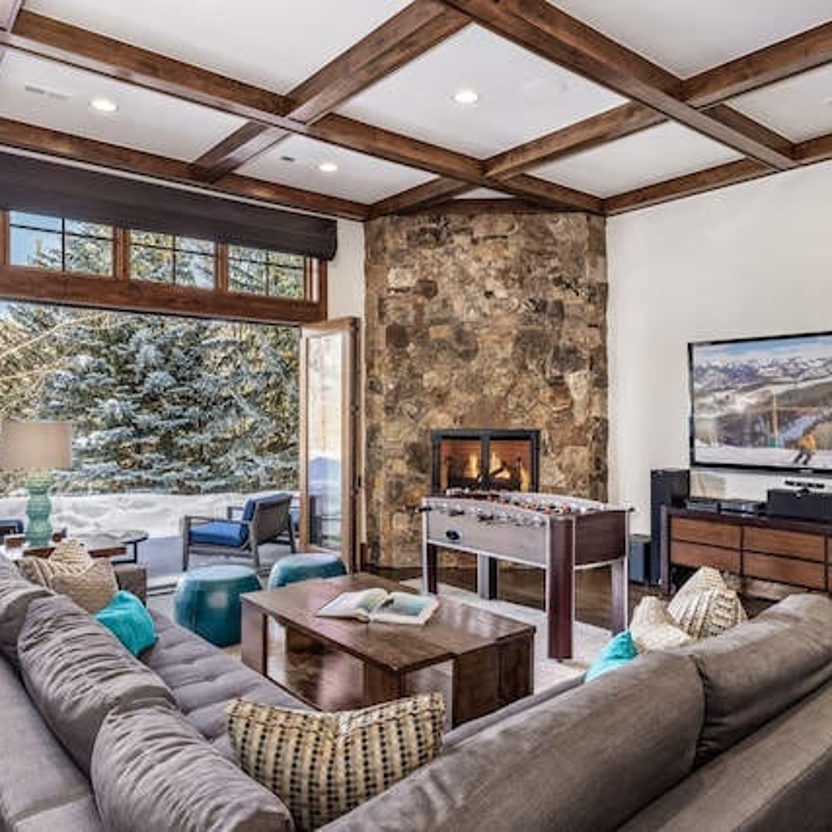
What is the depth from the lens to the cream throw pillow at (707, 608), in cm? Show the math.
Edge pixels: (672, 621), (736, 590)
Actual size across the view ~ 21.0 cm
Size in the image = sqrt((736 - 672)**2 + (621 - 590)**2) = 71 px
Focal length ~ 700 px
Distance = focal length * actual size / size in the image = 700 * 21.0 / 71 = 207.0 cm
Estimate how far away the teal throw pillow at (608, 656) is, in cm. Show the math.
Edge pixels: (584, 677), (638, 650)
Actual size across the view ~ 16.2 cm
Size in the image = sqrt((638 - 584)**2 + (677 - 650)**2) = 60 px
Distance = focal length * actual size / size in the image = 700 * 16.2 / 60 = 189.0 cm
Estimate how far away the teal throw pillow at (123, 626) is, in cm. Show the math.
Edge pixels: (109, 602), (154, 644)
Actual size across the view ~ 24.4 cm
Size in the image = sqrt((154 - 109)**2 + (644 - 602)**2) = 62 px
Distance = focal length * actual size / size in the image = 700 * 24.4 / 62 = 275.5 cm
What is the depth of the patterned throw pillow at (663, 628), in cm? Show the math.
Edge pixels: (630, 636), (690, 636)
Actual size across the view ~ 16.8 cm
Size in the image = 690 - 630 = 60 px
Distance = focal length * actual size / size in the image = 700 * 16.8 / 60 = 196.0 cm
